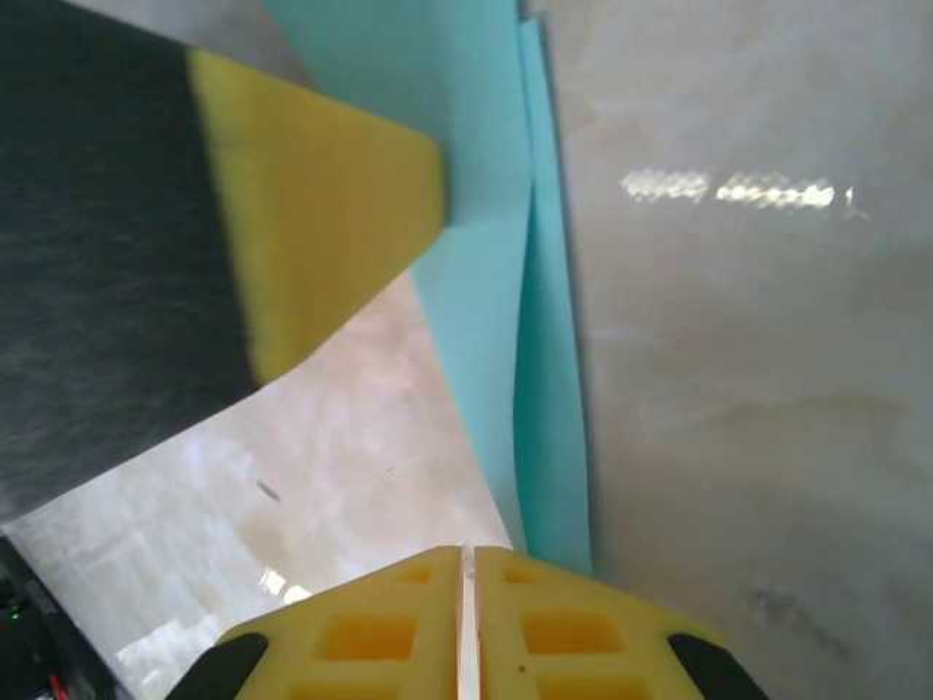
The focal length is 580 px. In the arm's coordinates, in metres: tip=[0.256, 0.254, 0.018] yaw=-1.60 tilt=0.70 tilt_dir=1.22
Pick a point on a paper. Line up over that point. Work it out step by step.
Paper: at (489, 177)
Spot straight below the gripper: (503, 547)
Gap right in the image ≈ -0.002 m
Gap up in the image ≈ 0.062 m
Image right, in the arm's axes = (cos(yaw), sin(yaw)) = (cos(-1.60), sin(-1.60)) = (-0.029, -1.000)
Image up, in the arm's axes = (-sin(yaw), cos(yaw)) = (1.000, -0.029)
Move = gap right × image right + gap up × image up = -0.002 × (-0.029, -1.000) + 0.062 × (1.000, -0.029) = (0.062, 0.000) m
Goal = tip + move = (0.256, 0.254) + (0.062, 0.000) = (0.318, 0.254) m
Distance to move = √(0.062² + 0.000²) = 0.062 m
Already lined up (within 0.02 m)? 0.062 ≥ 0.02, so no
